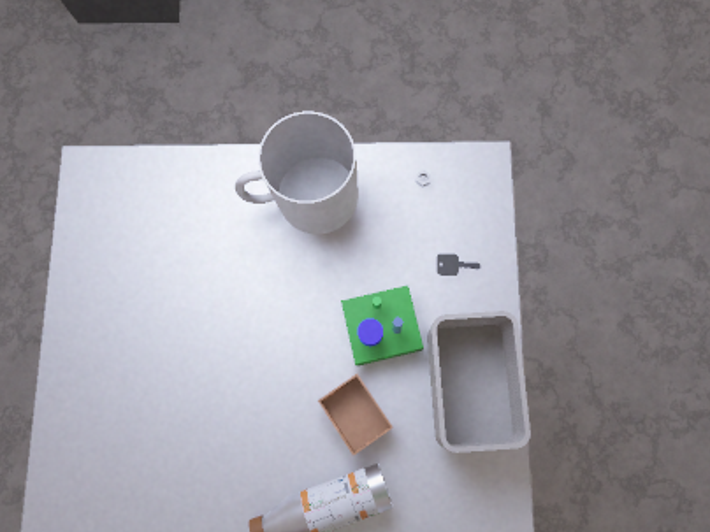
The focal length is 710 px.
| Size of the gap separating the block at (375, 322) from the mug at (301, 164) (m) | 0.085 m |
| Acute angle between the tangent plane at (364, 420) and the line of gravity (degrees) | 90 deg |
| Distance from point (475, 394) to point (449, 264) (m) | 0.146 m |
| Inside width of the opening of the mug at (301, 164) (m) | 0.093 m |
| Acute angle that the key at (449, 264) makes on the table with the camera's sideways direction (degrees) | 4 deg |
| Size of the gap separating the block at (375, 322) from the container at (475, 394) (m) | 0.006 m |
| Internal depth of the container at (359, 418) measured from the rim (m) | 0.029 m |
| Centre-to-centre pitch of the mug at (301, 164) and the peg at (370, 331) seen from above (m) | 0.176 m |
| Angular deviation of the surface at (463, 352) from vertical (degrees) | 90 deg |
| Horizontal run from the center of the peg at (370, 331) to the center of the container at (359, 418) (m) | 0.085 m |
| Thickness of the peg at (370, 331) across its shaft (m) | 0.027 m |
